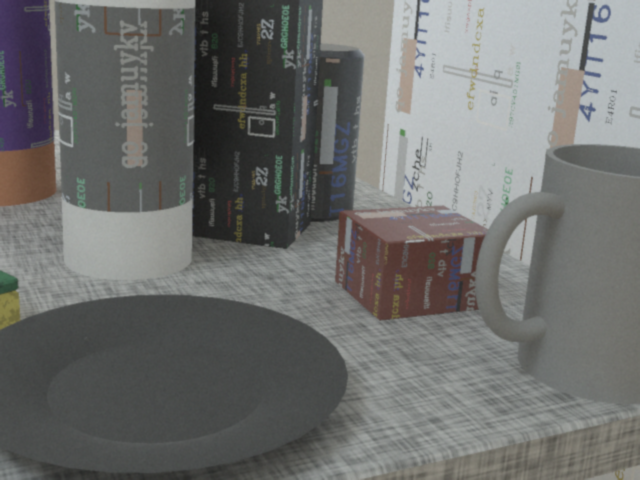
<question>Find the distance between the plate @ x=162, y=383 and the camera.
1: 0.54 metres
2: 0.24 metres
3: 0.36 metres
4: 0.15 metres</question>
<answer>3: 0.36 metres</answer>
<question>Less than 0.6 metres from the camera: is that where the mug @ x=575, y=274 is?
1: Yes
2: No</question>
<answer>1: Yes</answer>
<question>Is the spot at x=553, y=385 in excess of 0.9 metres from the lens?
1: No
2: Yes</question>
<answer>1: No</answer>
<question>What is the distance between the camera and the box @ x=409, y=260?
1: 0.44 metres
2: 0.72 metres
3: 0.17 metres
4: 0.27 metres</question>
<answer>1: 0.44 metres</answer>
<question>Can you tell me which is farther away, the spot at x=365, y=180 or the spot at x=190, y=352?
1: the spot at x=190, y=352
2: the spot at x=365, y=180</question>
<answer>2: the spot at x=365, y=180</answer>
